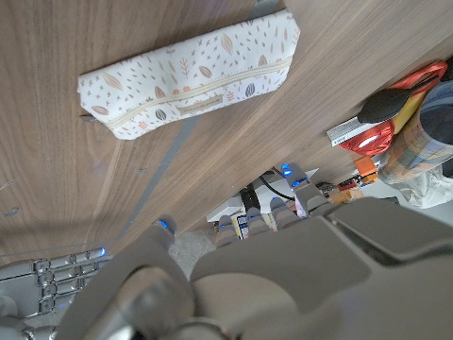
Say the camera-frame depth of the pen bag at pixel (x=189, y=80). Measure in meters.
0.199 meters or so.
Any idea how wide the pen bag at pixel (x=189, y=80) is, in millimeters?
Looks like 80 millimeters.
